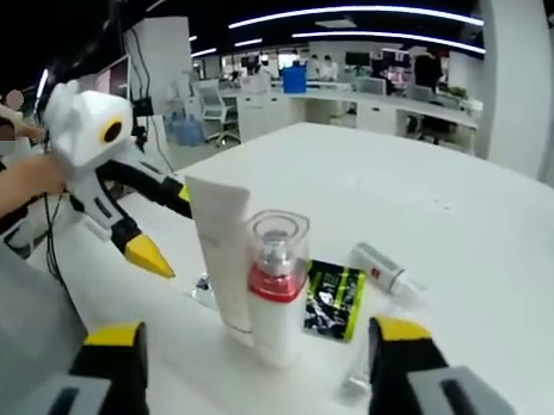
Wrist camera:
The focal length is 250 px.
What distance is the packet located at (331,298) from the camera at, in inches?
11.6 in

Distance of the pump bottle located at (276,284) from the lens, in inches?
6.3 in

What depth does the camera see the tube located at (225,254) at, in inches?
7.1 in

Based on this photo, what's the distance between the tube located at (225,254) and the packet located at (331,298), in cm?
17.5 cm

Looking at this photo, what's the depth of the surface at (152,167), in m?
0.244 m

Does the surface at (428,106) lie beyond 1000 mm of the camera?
yes

